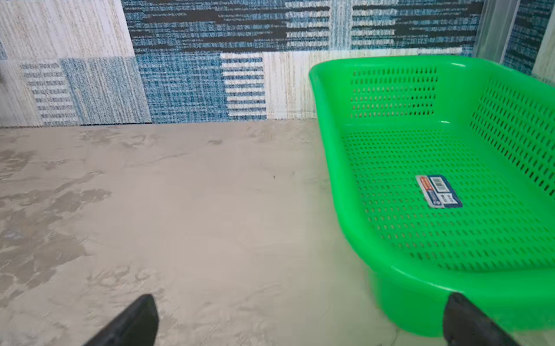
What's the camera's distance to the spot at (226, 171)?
The spot at (226, 171) sits about 388 mm away.
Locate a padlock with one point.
I don't see the padlock anywhere in the frame.
